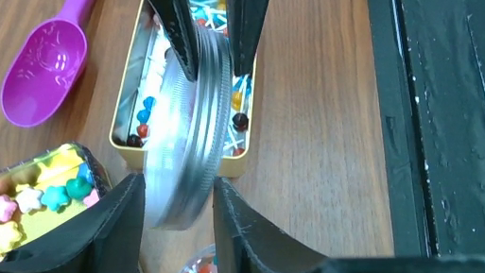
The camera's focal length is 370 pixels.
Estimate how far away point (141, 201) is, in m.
0.13
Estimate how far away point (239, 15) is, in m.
0.10
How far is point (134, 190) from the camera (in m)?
0.12
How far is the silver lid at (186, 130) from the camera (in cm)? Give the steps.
Actual span ≈ 7.4 cm
Opposite edges: (168, 228), (206, 29)
Span in pixels = √((206 - 168)² + (228 - 29)²) = 203 px
Depth = focal length · actual span / span in pixels = 370 · 7.4 / 203 = 13.5 cm
